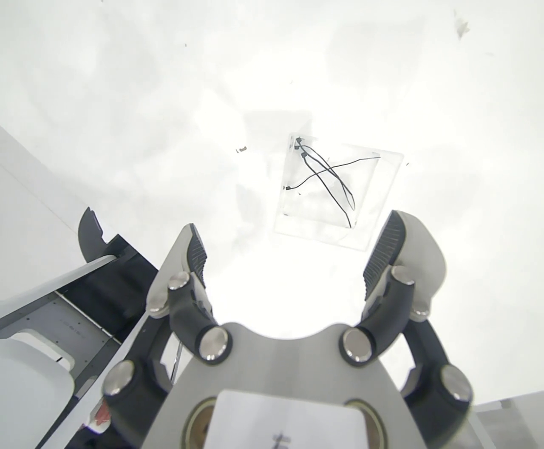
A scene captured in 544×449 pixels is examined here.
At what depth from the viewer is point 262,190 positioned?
0.217m

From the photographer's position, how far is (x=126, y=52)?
18.2 cm

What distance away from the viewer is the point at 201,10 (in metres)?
0.164

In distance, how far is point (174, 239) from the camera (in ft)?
0.828

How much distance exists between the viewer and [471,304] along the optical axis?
0.238m

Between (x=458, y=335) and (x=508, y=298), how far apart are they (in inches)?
3.06

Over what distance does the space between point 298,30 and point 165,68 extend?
13.0 centimetres

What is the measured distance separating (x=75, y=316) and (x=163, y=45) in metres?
0.694

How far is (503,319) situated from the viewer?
24.0 centimetres

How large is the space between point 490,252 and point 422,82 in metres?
0.198

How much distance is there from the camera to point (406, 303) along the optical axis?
2.75 inches

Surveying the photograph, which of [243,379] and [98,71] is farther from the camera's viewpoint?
[98,71]

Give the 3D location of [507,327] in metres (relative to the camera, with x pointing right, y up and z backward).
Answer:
(0.284, -0.151, -0.243)

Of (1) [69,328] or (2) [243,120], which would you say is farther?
(1) [69,328]

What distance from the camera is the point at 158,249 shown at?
0.259 m

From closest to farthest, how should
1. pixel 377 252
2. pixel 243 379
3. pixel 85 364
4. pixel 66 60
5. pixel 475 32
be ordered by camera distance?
1. pixel 243 379
2. pixel 377 252
3. pixel 475 32
4. pixel 66 60
5. pixel 85 364

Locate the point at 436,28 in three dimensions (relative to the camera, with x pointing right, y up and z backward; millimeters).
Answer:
(119, 146, -152)

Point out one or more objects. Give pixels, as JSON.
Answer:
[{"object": "clear shallow tray", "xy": [378, 191]}]
